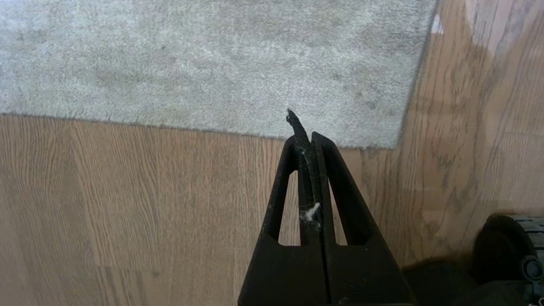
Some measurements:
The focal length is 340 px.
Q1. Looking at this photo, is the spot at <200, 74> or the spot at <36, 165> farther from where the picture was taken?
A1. spot at <36, 165>

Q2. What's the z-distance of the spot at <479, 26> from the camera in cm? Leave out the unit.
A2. 42.5

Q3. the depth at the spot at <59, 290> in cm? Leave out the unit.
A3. 64.7

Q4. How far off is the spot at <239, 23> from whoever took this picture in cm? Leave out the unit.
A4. 43.1

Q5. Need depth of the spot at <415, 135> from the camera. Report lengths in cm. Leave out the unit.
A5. 48.7

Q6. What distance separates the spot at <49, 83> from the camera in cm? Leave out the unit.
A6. 47.7

